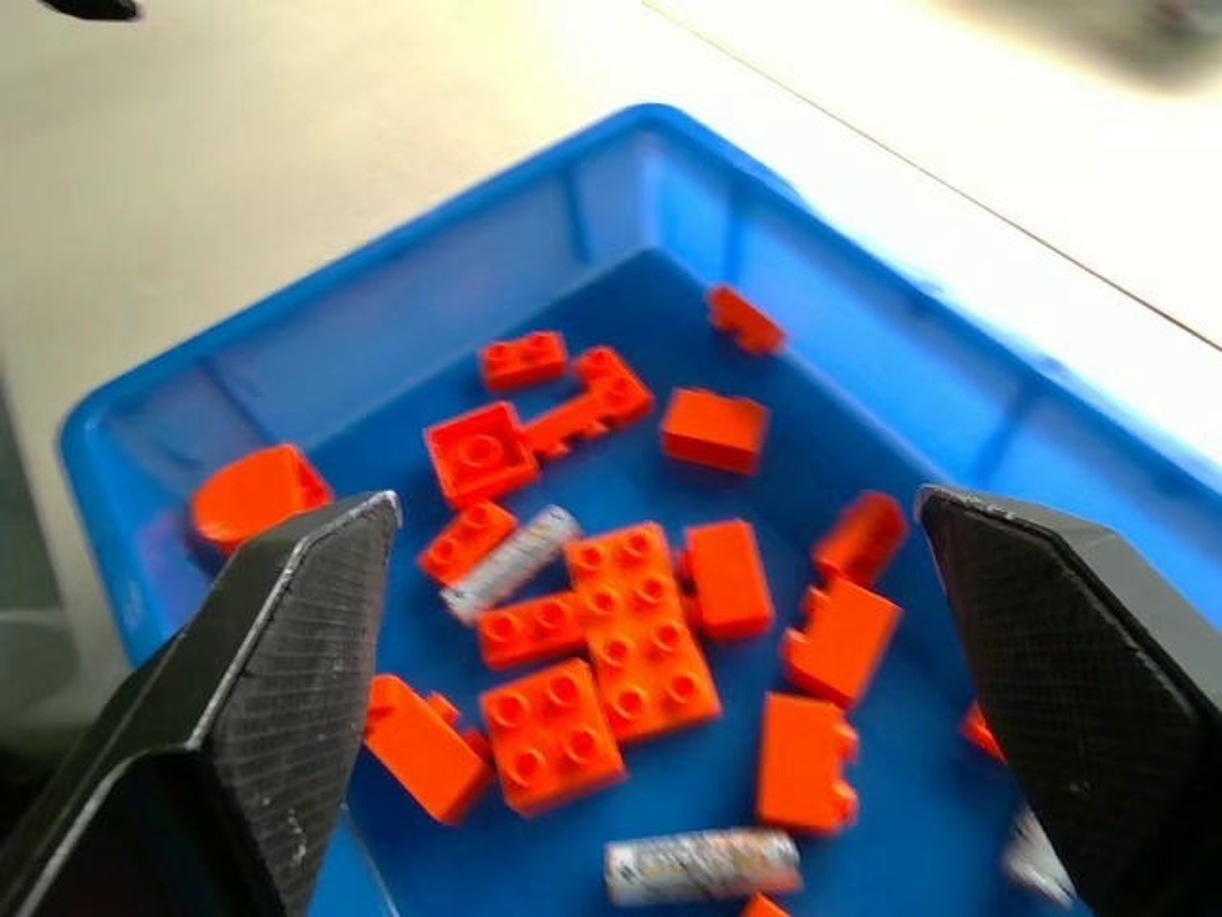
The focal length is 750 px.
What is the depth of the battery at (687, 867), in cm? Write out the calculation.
True size ≈ 4.7 cm
Opposite edges: (605, 874), (799, 858)
Size in pixels = sqrt((799 - 605)^2 + (874 - 858)^2) = 195 px
Distance = focal length * true size / size in pixels = 750 * 4.7 / 195 = 18.1 cm
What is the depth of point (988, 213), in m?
0.302
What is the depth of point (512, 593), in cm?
23.7
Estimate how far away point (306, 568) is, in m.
0.072
